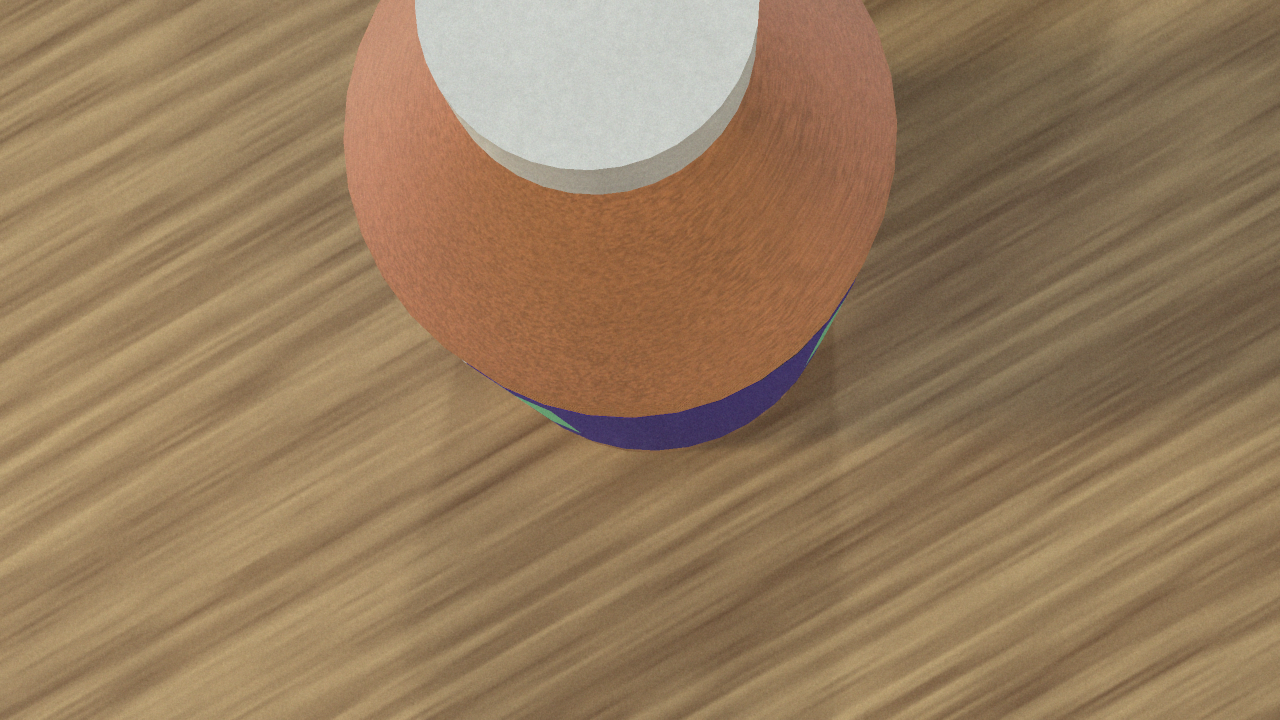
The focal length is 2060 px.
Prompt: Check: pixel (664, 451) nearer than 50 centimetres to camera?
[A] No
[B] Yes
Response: B

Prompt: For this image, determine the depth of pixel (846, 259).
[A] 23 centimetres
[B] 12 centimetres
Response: A

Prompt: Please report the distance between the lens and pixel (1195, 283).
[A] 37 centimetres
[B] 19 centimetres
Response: A

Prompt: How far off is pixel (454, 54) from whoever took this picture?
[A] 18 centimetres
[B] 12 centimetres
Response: A

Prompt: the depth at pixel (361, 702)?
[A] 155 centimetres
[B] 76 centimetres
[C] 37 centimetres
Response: C

